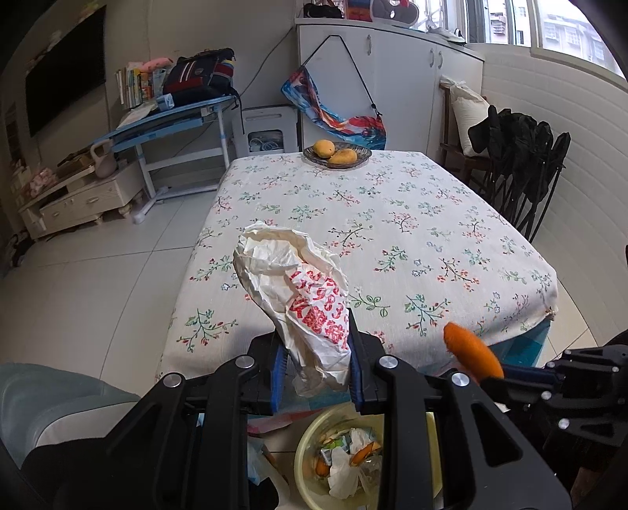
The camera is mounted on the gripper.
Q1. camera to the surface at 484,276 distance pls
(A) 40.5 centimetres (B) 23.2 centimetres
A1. (B)

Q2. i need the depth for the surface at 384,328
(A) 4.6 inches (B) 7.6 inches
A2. (B)

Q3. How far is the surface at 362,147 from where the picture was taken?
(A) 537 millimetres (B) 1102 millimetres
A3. (A)

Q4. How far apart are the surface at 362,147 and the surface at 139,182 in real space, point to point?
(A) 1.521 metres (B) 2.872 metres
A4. (A)

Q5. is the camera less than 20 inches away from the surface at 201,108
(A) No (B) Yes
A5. (A)

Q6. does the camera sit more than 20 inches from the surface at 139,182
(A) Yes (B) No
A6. (A)

